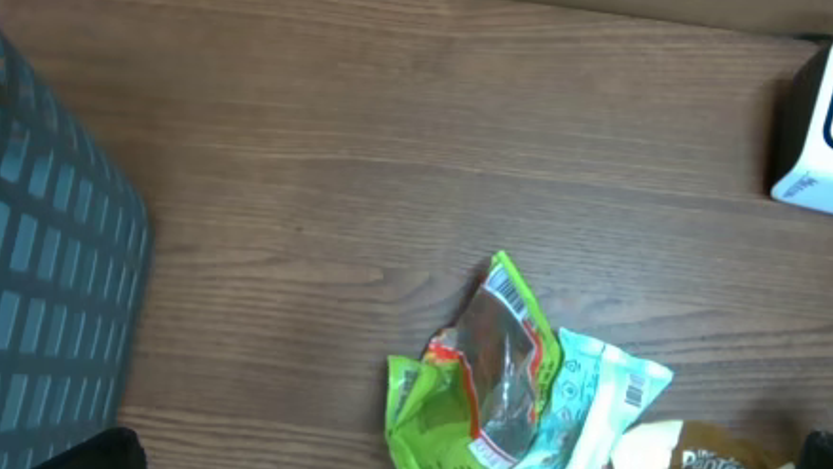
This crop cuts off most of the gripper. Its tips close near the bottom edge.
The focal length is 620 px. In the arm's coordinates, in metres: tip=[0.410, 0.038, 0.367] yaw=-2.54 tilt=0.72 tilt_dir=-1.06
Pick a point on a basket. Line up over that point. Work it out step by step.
Basket: pixel (0, 234)
Spot straight below the gripper: (421, 425)
Gap right in the image ~ -0.192 m
Gap up in the image ~ 0.083 m
Image right, in the arm's axes = (cos(yaw), sin(yaw)) = (cos(-2.54), sin(-2.54)) = (-0.824, -0.566)
Image up, in the arm's axes = (-sin(yaw), cos(yaw)) = (0.566, -0.824)
Move = gap right * image right + gap up * image up = -0.192 * (-0.824, -0.566) + 0.083 * (0.566, -0.824) = (0.205, 0.040) m
Target = tip + move = (0.410, 0.038) + (0.205, 0.040) = (0.615, 0.078) m
Length of the move = sqrt(0.205**2 + 0.040**2) = 0.209 m
Lined up before the move (within 0.02 m)? 0.209 >= 0.02, so no
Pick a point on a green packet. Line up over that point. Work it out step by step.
Green packet: pixel (469, 393)
Spot straight below the gripper: (421, 425)
Gap right in the image ~ 0.031 m
Gap up in the image ~ 0.021 m
Image right, in the arm's axes = (cos(yaw), sin(yaw)) = (cos(-2.54), sin(-2.54)) = (-0.824, -0.566)
Image up, in the arm's axes = (-sin(yaw), cos(yaw)) = (0.566, -0.824)
Move = gap right * image right + gap up * image up = 0.031 * (-0.824, -0.566) + 0.021 * (0.566, -0.824) = (-0.014, -0.035) m
Target = tip + move = (0.410, 0.038) + (-0.014, -0.035) = (0.396, 0.003) m
Length of the move = sqrt((-0.014)**2 + (-0.035)**2) = 0.038 m
Lined up before the move (within 0.02 m)? 0.038 >= 0.02, so no
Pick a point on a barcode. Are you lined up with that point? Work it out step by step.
Barcode: pixel (499, 283)
Spot straight below the gripper: (421, 425)
Gap right in the image ~ 0.053 m
Gap up in the image ~ 0.096 m
Image right, in the arm's axes = (cos(yaw), sin(yaw)) = (cos(-2.54), sin(-2.54)) = (-0.824, -0.566)
Image up, in the arm's axes = (-sin(yaw), cos(yaw)) = (0.566, -0.824)
Move = gap right * image right + gap up * image up = 0.053 * (-0.824, -0.566) + 0.096 * (0.566, -0.824) = (0.011, -0.109) m
Target = tip + move = (0.410, 0.038) + (0.011, -0.109) = (0.421, -0.071) m
Length of the move = sqrt(0.011**2 + (-0.109)**2) = 0.110 m
Lined up (within 0.02 m)? 0.110 >= 0.02, so no
